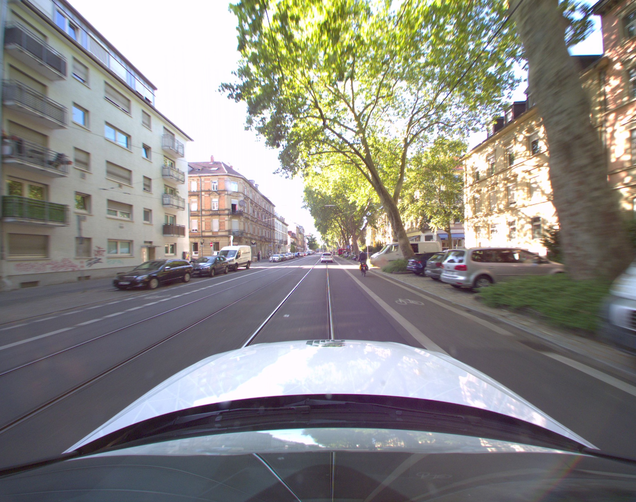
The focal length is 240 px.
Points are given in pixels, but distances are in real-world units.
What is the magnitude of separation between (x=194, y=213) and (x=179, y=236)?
20.3 metres

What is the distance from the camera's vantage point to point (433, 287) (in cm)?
996

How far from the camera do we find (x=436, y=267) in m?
11.2

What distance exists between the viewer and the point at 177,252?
2416 cm

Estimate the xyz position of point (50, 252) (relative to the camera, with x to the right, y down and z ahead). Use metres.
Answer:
(-14.97, 0.18, 13.10)

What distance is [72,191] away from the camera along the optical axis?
1424 centimetres

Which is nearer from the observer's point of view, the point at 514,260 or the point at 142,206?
the point at 514,260

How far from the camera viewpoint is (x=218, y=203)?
134 feet

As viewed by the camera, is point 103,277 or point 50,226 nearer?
point 50,226

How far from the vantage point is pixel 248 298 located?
8.20 metres

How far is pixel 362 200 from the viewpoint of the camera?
2887 cm

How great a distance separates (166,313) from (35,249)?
12.7 metres

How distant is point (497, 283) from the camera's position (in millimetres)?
6650

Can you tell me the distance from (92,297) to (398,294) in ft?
40.2

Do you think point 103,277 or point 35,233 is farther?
point 103,277

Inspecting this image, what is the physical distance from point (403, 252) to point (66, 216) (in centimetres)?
2073

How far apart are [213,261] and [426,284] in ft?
49.4

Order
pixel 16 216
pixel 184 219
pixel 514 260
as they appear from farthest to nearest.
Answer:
pixel 184 219, pixel 16 216, pixel 514 260

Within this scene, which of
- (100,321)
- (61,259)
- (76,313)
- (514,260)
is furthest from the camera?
(61,259)

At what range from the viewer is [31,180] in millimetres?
12245

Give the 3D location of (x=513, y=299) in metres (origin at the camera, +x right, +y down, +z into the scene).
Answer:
(4.62, 1.20, 5.76)

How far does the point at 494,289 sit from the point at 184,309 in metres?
8.55

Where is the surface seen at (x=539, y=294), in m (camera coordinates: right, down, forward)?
(4.93, 1.00, 5.42)
